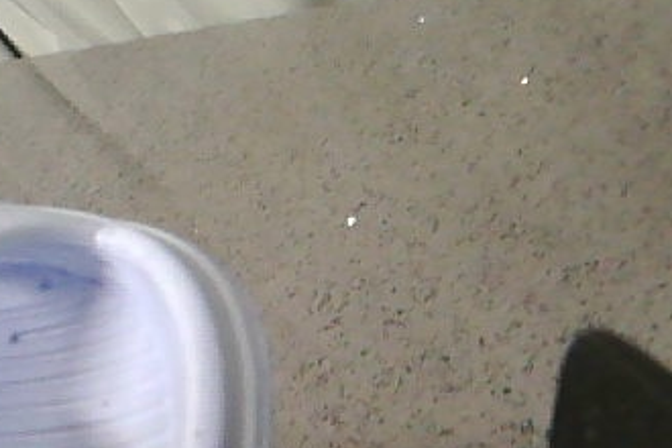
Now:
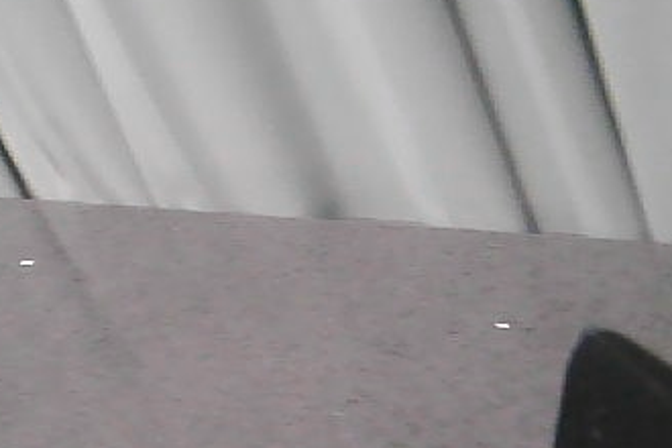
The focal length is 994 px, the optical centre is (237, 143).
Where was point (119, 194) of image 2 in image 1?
[102, 33]
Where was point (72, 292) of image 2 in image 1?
[67, 146]
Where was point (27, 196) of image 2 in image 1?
[18, 56]
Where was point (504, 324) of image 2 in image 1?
[525, 80]
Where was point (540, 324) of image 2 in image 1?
[568, 70]
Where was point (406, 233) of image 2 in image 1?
[406, 1]
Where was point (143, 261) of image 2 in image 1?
[135, 98]
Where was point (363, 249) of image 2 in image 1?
[361, 31]
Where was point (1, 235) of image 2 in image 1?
out of view
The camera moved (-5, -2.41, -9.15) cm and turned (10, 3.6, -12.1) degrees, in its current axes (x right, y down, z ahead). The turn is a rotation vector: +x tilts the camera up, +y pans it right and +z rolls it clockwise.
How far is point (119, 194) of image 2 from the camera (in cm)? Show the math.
Same point in image 1: (102, 33)
Lens distortion: small
With the camera's turn undone = (102, 33) rotated by (-10, -3.6, 12.1) degrees = (47, 173)
Parallax in x = 47 - 119 = -72 px
Pixels from centre = 47 - 237 = -190 px
Depth = (focal length * move right - pixels from centre * move ahead) / parallax = (994 * (-5) - (-190) * (-9.15)) / (-72) = (-4970 - 1738.5) / (-72) = -6708.5 / (-72) = 93.2 cm
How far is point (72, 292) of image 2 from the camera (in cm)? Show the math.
Same point in image 1: (67, 146)
Lens distortion: small
With the camera's turn undone = (67, 146) rotated by (-10, -3.6, 12.1) degrees = (-16, 278)
Parallax in x = -16 - 72 = -88 px
Pixels from centre = -16 - 237 = -253 px
Depth = (focal length * move right - pixels from centre * move ahead) / parallax = (994 * (-5) - (-253) * (-9.15)) / (-88) = (-4970 - 2314.95) / (-88) = -7284.95 / (-88) = 82.8 cm
